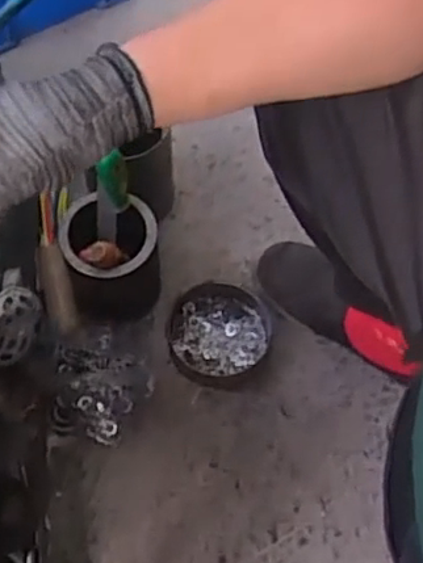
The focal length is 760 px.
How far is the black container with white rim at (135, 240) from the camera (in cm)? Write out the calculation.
Opposite edges: (96, 193), (96, 320)
Real size: about 15.3 cm
Apparent size = 320 - 193 = 127 px
Depth = focal length * real size / apparent size = 760 * 15.3 / 127 = 91.6 cm
